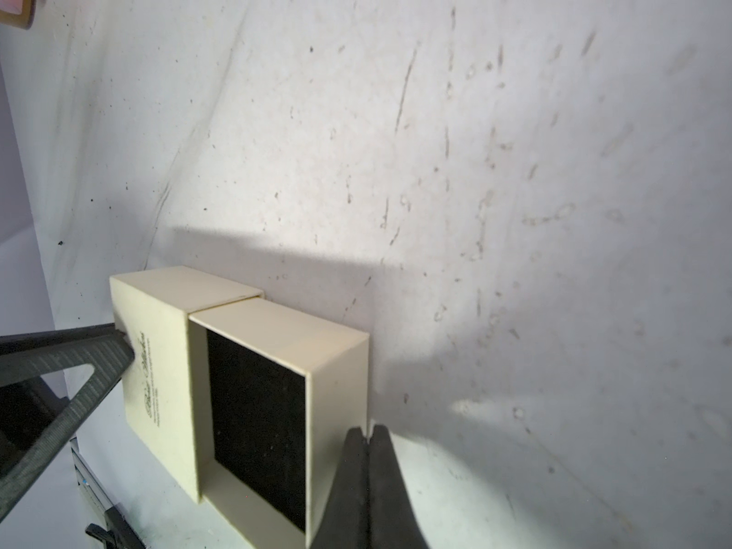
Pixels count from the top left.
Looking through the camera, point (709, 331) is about 6.1 cm away.
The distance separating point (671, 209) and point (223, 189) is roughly 15.6 cm.
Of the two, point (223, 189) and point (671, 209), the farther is point (223, 189).
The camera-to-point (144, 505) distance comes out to 31.2 cm.
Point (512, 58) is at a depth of 7.2 cm.
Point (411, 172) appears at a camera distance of 9.1 cm.
